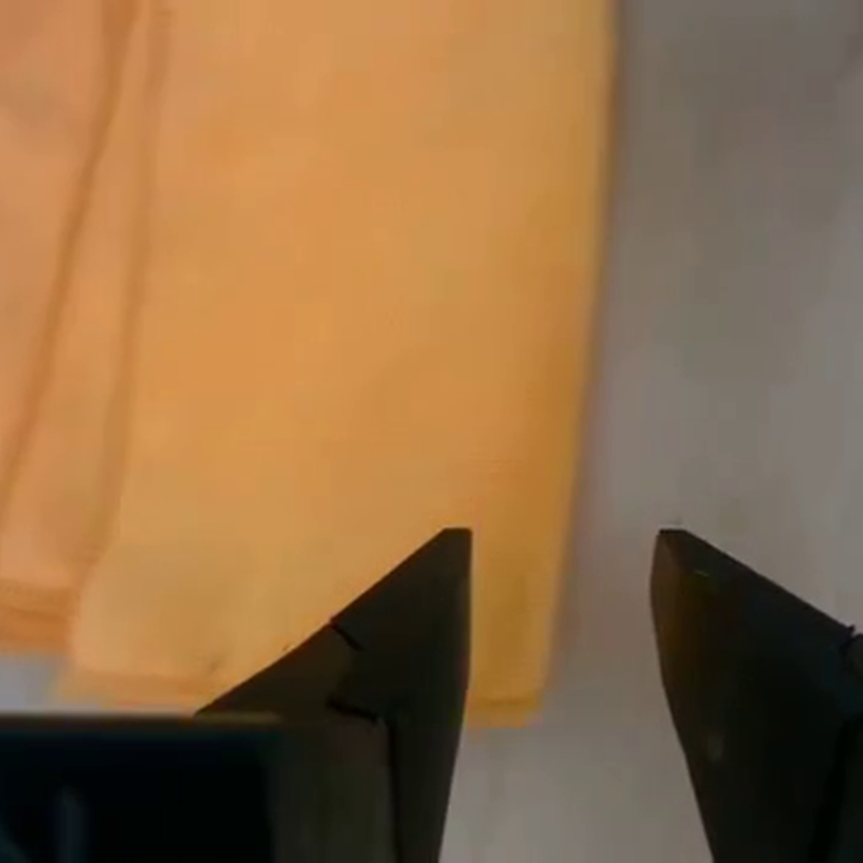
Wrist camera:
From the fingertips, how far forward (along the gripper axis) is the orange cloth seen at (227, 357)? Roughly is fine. 8 cm
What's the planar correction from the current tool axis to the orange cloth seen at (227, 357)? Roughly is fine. Left 7 cm; up 1 cm
